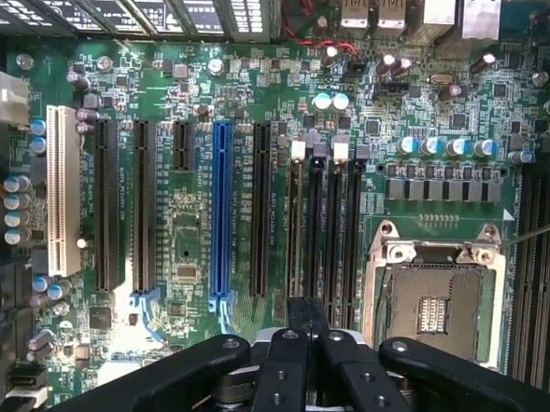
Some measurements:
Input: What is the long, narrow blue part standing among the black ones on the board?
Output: An expansion card slot
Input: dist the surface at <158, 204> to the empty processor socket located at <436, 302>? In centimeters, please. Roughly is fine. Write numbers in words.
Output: sixteen centimetres
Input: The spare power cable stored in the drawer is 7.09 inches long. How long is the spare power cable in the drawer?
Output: The spare power cable is 7.09 inches long.
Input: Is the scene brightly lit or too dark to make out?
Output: Brightly lit
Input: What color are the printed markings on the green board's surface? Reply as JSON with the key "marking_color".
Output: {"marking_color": "white"}
